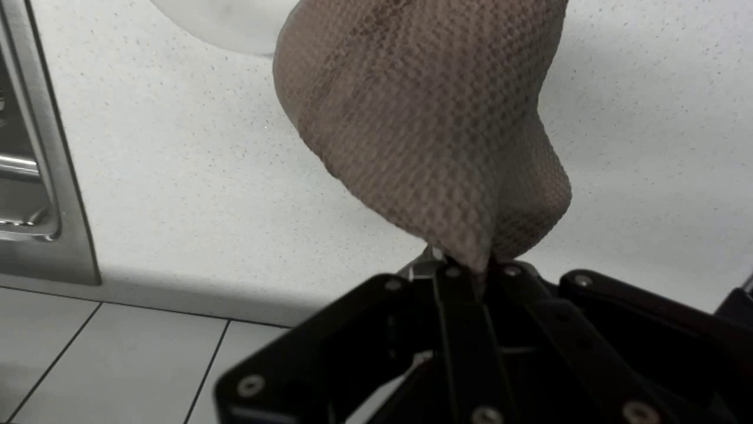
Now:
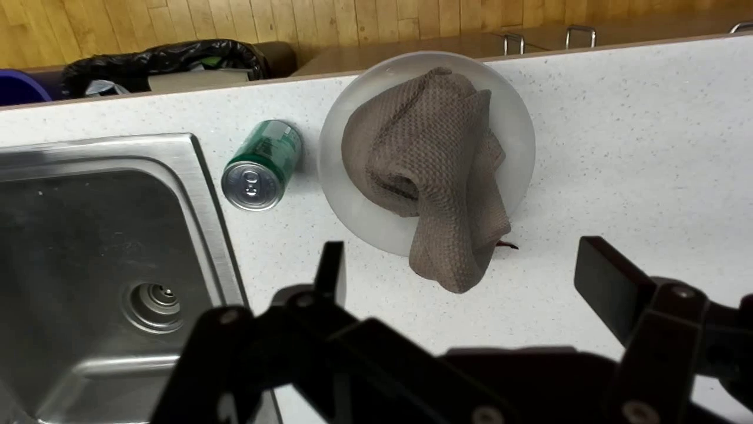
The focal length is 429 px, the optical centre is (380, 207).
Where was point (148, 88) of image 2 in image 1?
out of view
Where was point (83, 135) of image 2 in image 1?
out of view
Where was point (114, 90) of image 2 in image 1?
out of view
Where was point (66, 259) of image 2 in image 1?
out of view
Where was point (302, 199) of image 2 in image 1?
out of view
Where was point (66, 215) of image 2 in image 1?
out of view
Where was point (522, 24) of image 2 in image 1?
out of view
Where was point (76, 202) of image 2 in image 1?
out of view
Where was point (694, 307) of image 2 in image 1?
on the gripper
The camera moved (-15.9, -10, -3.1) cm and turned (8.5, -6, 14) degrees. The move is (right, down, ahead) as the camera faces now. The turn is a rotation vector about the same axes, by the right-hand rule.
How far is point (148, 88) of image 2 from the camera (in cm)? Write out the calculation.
Match in image 1: out of view, so can't triangulate
Depth ~ 85.7 cm
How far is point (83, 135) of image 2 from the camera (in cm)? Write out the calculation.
Match in image 1: out of view, so can't triangulate
Depth ~ 47.8 cm
